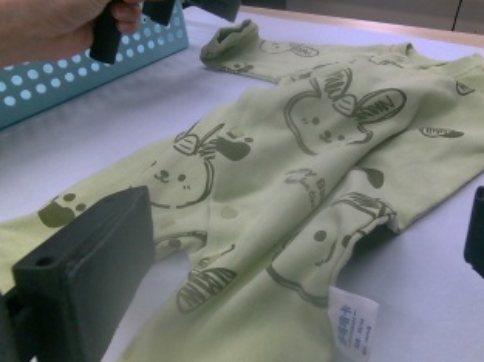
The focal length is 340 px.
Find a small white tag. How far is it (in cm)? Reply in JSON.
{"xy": [351, 308], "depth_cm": 13.3}
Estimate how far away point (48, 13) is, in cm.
26.1
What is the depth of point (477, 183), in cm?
21.3
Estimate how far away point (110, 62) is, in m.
0.328
